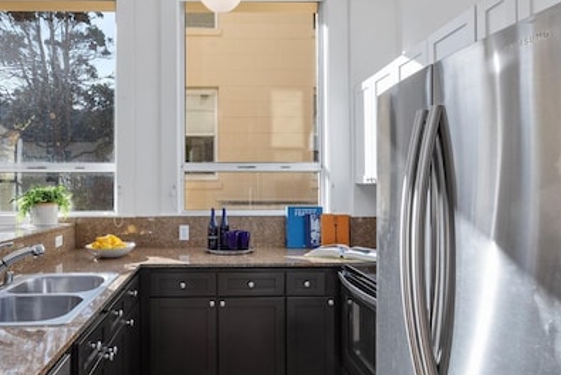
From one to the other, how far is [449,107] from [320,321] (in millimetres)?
1942

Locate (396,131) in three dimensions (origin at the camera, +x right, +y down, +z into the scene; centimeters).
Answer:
(35, -17, 151)

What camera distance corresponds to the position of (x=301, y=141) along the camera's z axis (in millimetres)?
3690

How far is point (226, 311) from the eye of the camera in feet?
9.10

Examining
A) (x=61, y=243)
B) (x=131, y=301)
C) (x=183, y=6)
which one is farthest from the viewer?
(x=183, y=6)

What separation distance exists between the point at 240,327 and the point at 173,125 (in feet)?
5.02

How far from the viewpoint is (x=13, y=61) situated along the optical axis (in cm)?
334

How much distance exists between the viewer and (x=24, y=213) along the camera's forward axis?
304 centimetres

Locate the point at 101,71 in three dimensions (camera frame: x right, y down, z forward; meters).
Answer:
(-1.36, -0.88, 3.40)

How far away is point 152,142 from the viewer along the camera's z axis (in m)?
3.36

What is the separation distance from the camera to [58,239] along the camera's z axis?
2.88 meters

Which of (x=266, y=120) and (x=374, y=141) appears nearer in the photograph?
(x=374, y=141)

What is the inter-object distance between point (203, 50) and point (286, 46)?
25.4 inches

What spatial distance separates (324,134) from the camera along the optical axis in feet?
11.9

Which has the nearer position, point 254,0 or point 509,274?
point 509,274

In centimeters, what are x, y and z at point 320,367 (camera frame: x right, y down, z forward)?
(23, 108, 284)

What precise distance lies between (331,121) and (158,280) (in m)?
1.76

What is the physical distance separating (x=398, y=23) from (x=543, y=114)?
2.80 metres

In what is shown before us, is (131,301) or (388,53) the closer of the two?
(131,301)

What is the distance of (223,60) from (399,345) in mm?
2709

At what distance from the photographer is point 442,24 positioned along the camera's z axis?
2.28 m

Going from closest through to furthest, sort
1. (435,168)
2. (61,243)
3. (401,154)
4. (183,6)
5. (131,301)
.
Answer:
(435,168) → (401,154) → (131,301) → (61,243) → (183,6)

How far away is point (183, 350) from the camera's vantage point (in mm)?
2732
